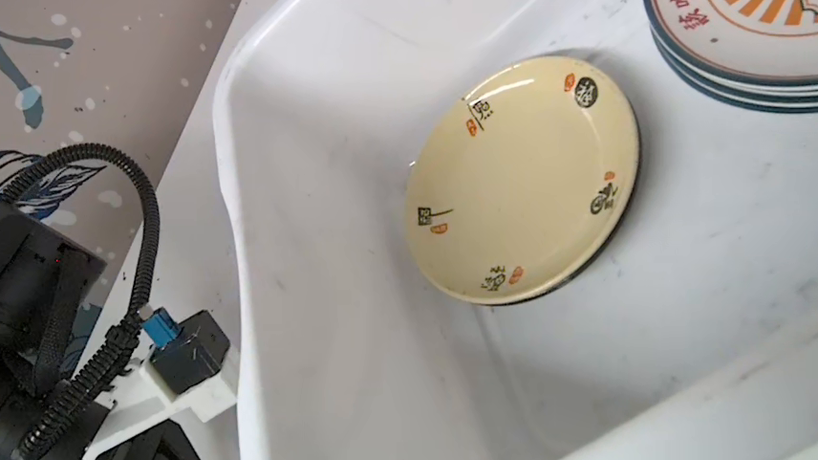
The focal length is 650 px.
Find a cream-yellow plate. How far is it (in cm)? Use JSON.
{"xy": [526, 167], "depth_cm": 39.5}
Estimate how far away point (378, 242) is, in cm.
41.4
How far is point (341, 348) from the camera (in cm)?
31.6
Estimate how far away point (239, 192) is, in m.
0.331
